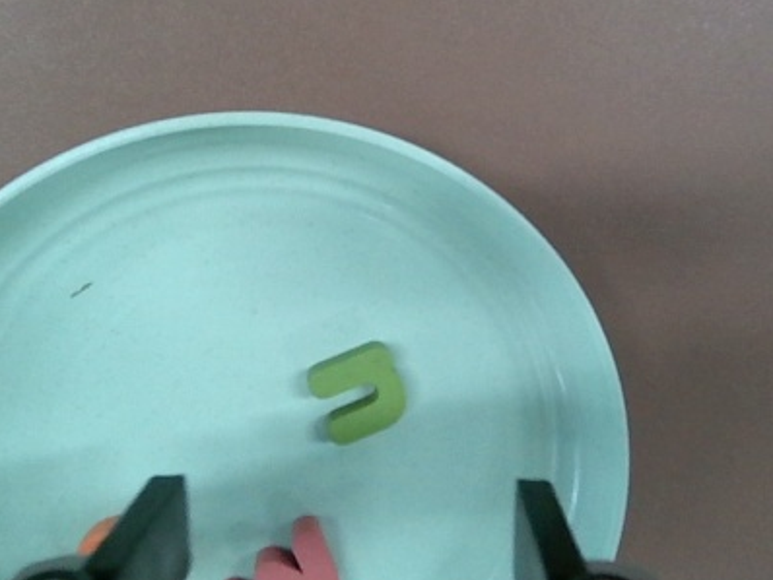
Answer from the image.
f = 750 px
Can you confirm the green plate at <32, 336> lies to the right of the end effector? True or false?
false

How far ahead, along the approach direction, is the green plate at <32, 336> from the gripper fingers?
3.7 centimetres or so.

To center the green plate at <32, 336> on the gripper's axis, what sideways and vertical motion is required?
Move 8.6 centimetres to the left and 3.0 centimetres up.

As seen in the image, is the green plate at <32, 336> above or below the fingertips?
In the image, the green plate at <32, 336> is above the fingertips.

